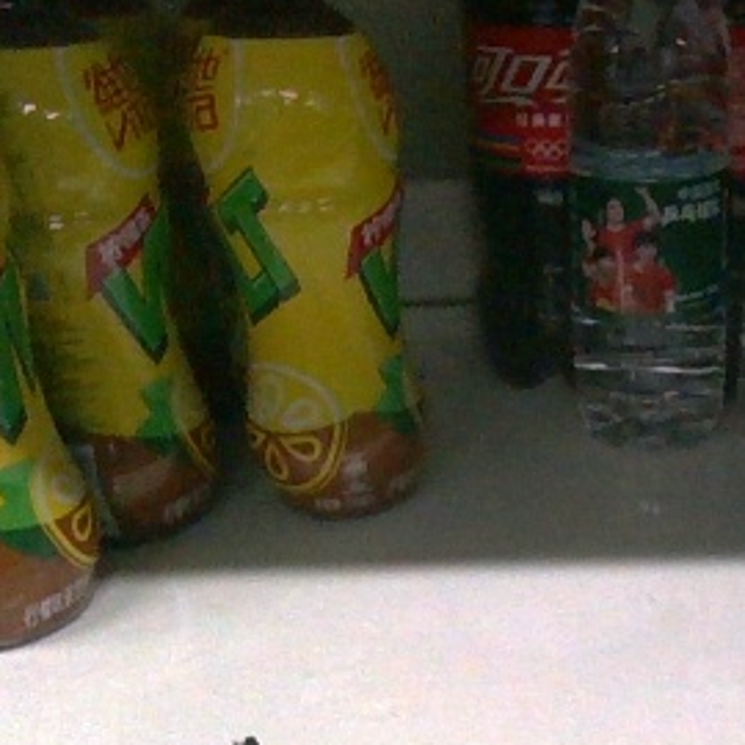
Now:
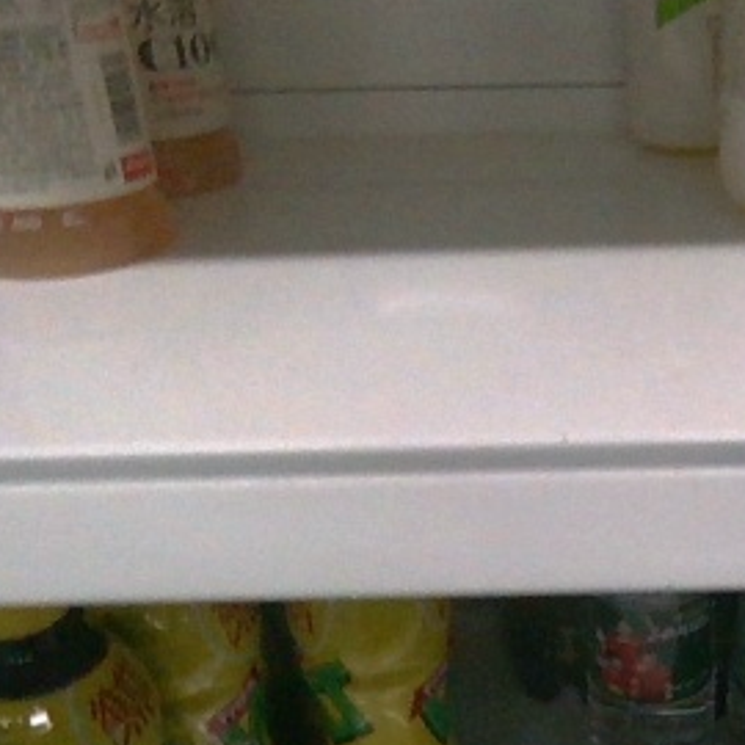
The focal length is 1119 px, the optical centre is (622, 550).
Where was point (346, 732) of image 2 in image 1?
[265, 294]
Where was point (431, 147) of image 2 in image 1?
out of view
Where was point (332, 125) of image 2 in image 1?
out of view
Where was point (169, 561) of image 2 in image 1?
out of view
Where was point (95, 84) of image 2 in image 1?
out of view
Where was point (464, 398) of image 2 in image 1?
out of view
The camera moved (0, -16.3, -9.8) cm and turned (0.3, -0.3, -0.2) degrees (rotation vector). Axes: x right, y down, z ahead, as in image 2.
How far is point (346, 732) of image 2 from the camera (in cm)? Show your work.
Same point in image 1: (265, 294)
Lens distortion: small
With the camera's turn undone = (265, 294) rotated by (-0.3, 0.3, 0.2) degrees = (273, 299)
Disparity in y = 299 − 732 = -433 px
Pixels from centre = 299 − 550 = -251 px
Depth = (focal length × move down − pixels from centre × move ahead) ÷ disparity = (1119 × (-16.3) − (-251) × (-9.8)) ÷ (-433) = (-18239.7 − 2459.8) ÷ (-433) = -20699.5 ÷ (-433) = 47.8 cm
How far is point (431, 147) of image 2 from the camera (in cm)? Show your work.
Same point in image 1: out of view, so can't triangulate
Depth ≈ 51.8 cm
